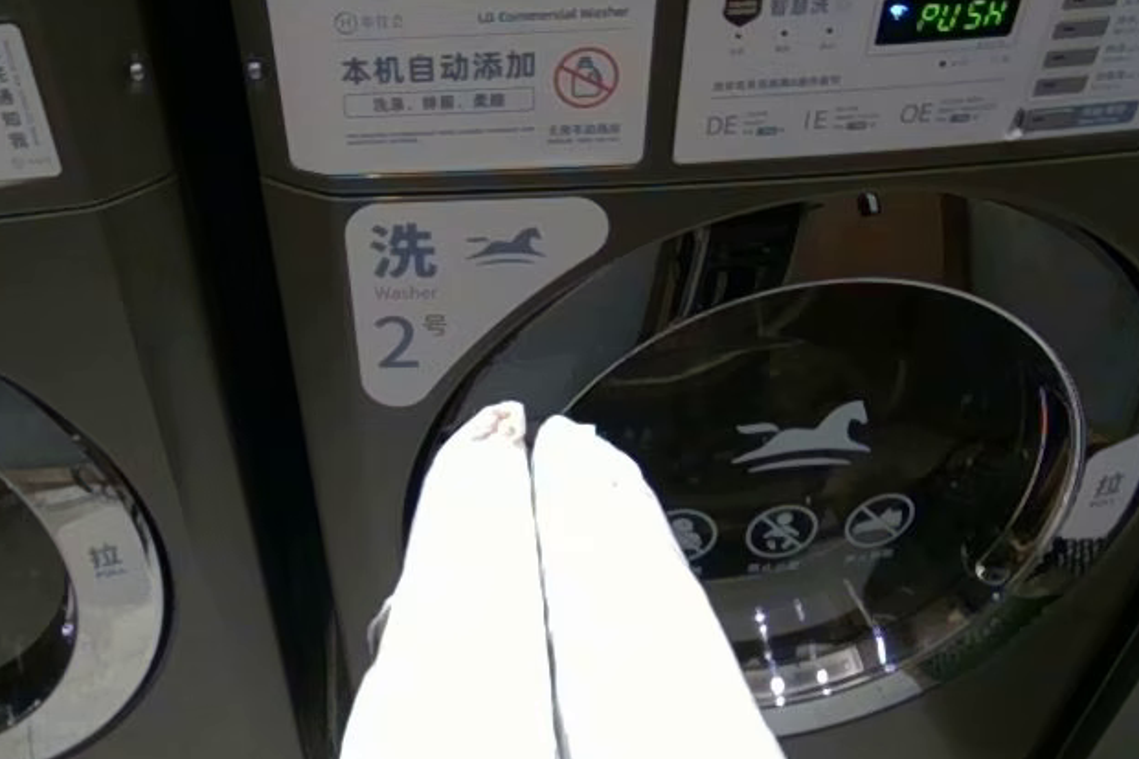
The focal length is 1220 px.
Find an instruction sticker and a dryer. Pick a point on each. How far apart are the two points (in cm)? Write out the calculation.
Instruction sticker: at (445, 74), depth ≈ 63.1 cm
Dryer: at (836, 169), depth ≈ 67.6 cm
Gap across the image ≈ 22.2 cm
Depth gap = 67.6 − 63.1 = 4.5 cm
Straight-line distance = √(gap across the image² + depth gap²) = √(22.2² + 4.5²) = 22.7 cm
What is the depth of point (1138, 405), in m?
0.841
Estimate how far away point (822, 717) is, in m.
1.076
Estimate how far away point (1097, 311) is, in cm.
77.5
